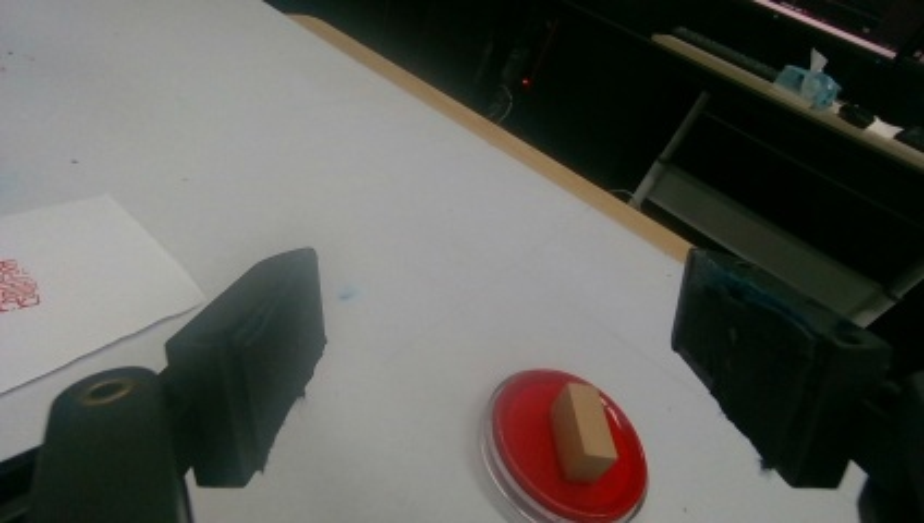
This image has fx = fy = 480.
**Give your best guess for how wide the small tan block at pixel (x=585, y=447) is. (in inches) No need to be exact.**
Best guess: 1 in.

